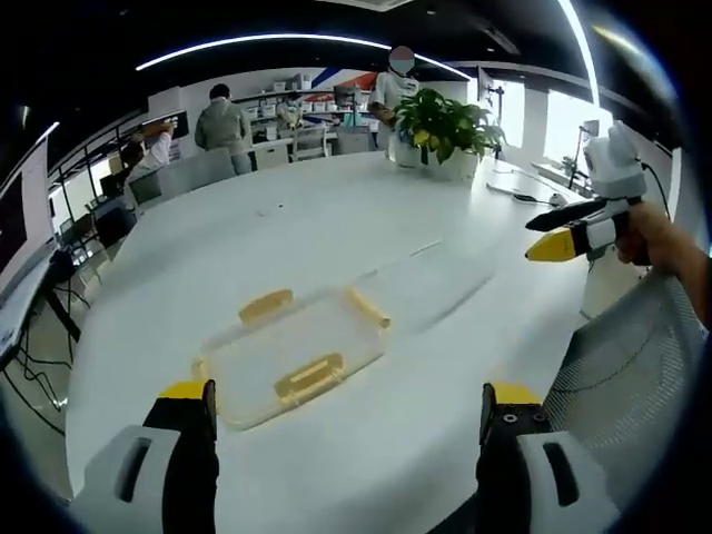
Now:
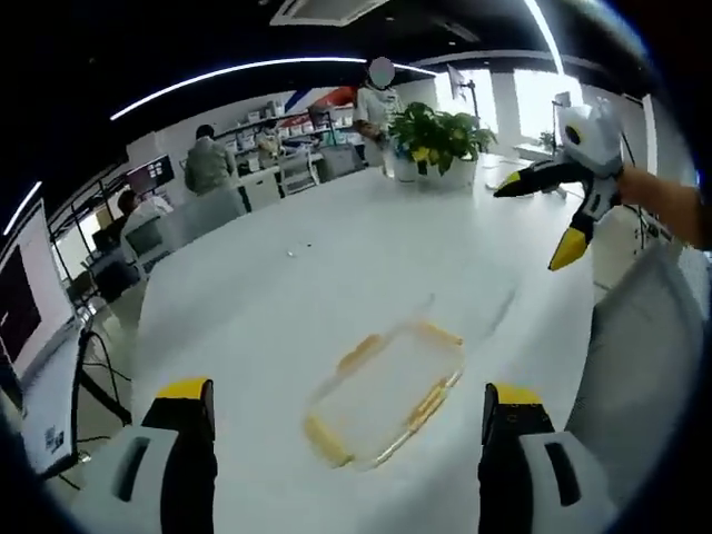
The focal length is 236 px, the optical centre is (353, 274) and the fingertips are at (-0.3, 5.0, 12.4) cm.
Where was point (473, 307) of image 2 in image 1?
[422, 294]
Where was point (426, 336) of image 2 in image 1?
[350, 308]
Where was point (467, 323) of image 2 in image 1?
[408, 309]
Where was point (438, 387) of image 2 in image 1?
[326, 362]
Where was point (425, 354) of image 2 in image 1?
[340, 326]
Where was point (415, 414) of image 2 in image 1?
[286, 384]
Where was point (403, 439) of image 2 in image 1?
[278, 411]
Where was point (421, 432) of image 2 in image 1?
[302, 409]
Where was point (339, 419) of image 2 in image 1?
[224, 371]
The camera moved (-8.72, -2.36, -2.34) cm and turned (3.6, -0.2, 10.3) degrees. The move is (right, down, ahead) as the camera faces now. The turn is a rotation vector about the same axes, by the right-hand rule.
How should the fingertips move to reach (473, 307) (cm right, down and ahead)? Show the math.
Match in image 1: (422, 294)
Lens distortion: too large to triangulate
Depth by eye ≈ 30.8 cm
Right of the camera ≈ 17.4 cm
Down from the camera ≈ 4.7 cm
Offset = (right, down, depth) − fingertips = (17.4, 4.7, 30.8) − (-0.3, 5.0, 12.4) = (17.7, -0.3, 18.4) cm
Is that point where the fingertips would close? no
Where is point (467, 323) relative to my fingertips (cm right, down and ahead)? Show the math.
Match in image 1: (408, 309)
Lens distortion: too large to triangulate
Depth by eye ≈ 28.9 cm
Right of the camera ≈ 15.6 cm
Down from the camera ≈ 6.6 cm
Offset = (right, down, depth) − fingertips = (15.6, 6.6, 28.9) − (-0.3, 5.0, 12.4) = (15.9, 1.6, 16.5) cm
Is that point where the fingertips would close? no
